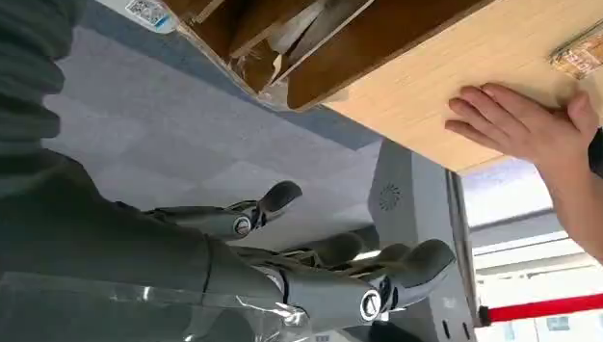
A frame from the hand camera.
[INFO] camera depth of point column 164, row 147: 2.191 meters.
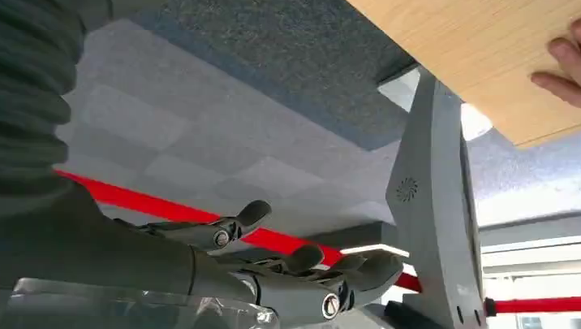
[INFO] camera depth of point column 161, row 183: 2.797 meters.
